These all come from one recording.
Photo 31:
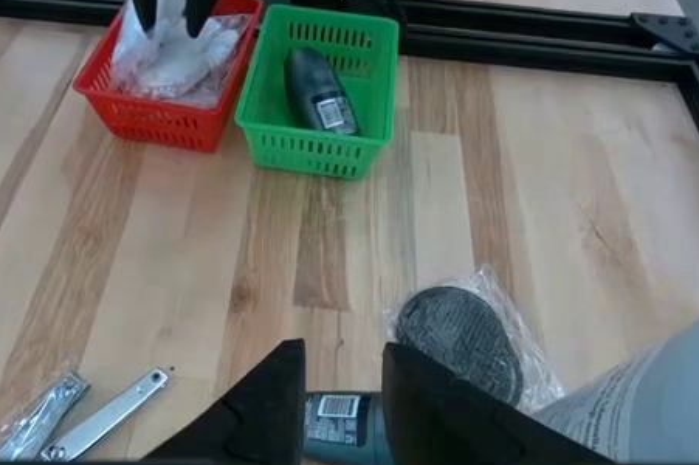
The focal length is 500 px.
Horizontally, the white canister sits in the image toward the right.
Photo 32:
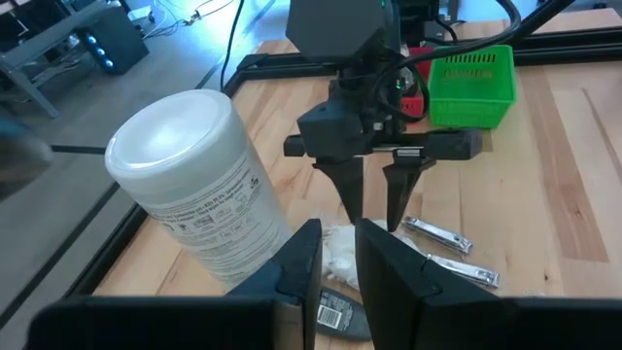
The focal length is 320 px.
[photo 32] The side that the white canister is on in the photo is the left.
